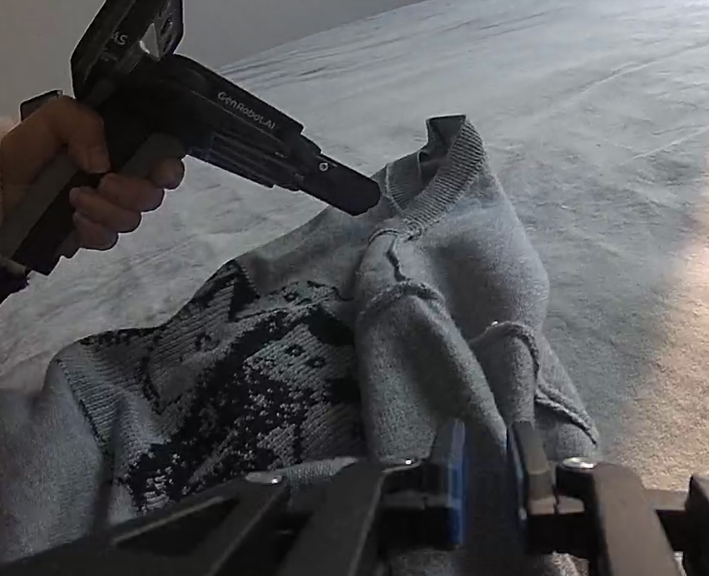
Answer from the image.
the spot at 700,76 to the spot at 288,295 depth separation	18.8 cm
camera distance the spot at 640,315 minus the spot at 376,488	17.1 cm
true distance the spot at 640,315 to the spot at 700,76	41.3 cm
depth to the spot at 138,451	25.9 cm
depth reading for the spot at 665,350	23.6 cm
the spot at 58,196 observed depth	31.0 cm
